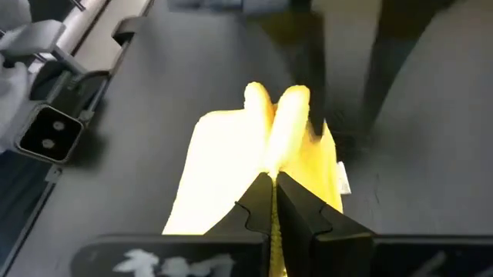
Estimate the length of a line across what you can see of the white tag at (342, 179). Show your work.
Physical span ≈ 2.1 cm
Edges: (338, 163), (346, 194)
Apparent span = √((346 − 338)² + (194 − 163)²) = 32 px
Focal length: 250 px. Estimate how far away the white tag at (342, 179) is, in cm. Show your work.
Depth = focal length × physical span ÷ apparent span = 250 × 2.1 ÷ 32 = 16.4 cm
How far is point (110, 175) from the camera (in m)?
0.222
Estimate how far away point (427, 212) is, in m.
0.147
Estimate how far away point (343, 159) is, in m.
0.172
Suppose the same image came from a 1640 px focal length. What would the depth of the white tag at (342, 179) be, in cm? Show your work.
Depth = focal length × physical span ÷ apparent span = 1640 × 2.1 ÷ 32 = 107.6 cm
